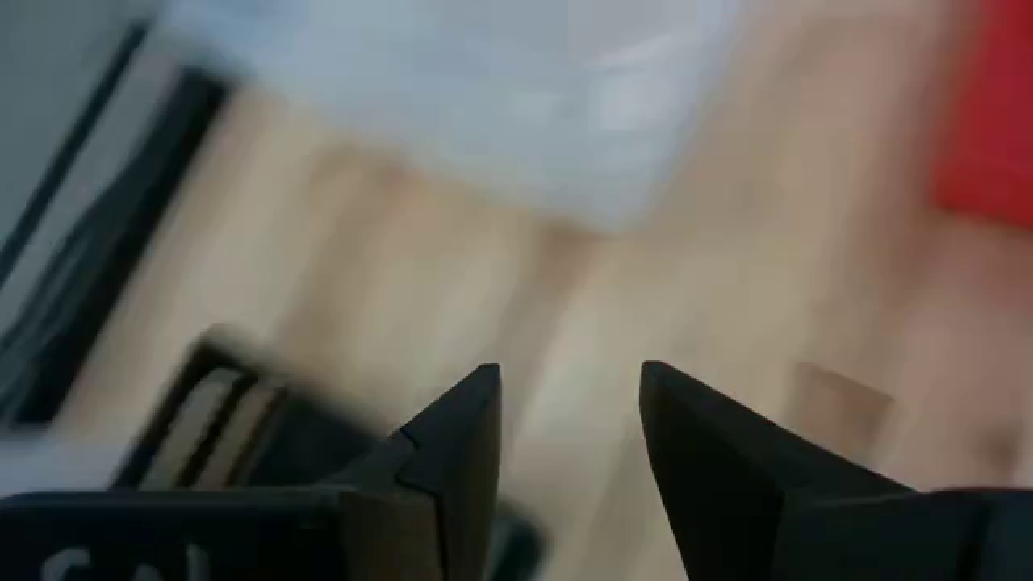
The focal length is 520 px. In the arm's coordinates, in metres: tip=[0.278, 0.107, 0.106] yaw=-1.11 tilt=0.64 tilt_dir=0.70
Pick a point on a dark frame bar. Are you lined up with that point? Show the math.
Dark frame bar: at (97, 273)
Spot straight below the gripper: (597, 415)
Error right in the image ≈ -0.273 m
Error up in the image ≈ 0.081 m
Image right, in the arm's axes = (cos(yaw), sin(yaw)) = (cos(-1.11), sin(-1.11)) = (0.445, -0.896)
Image up, in the arm's axes = (-sin(yaw), cos(yaw)) = (0.896, 0.445)
Move = error right × image right + error up × image up = -0.273 × (0.445, -0.896) + 0.081 × (0.896, 0.445) = (-0.049, 0.281) m
Target = tip + move = (0.278, 0.107) + (-0.049, 0.281) = (0.229, 0.388) m
Distance to move = √((-0.049)² + 0.281²) = 0.285 m
Lined up (within 0.02 m)? 0.285 ≥ 0.02, so no
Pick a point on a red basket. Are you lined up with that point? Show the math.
Red basket: at (988, 105)
Spot straight below the gripper: (597, 415)
Error right in the image ≈ 0.172 m
Error up in the image ≈ 0.126 m
Image right, in the arm's axes = (cos(yaw), sin(yaw)) = (cos(-1.11), sin(-1.11)) = (0.445, -0.896)
Image up, in the arm's axes = (-sin(yaw), cos(yaw)) = (0.896, 0.445)
Move = error right × image right + error up × image up = 0.172 × (0.445, -0.896) + 0.126 × (0.896, 0.445) = (0.189, -0.098) m
Target = tip + move = (0.278, 0.107) + (0.189, -0.098) = (0.467, 0.009) m
Distance to move = √(0.189² + (-0.098)²) = 0.213 m
Lined up (within 0.02 m)? 0.213 ≥ 0.02, so no
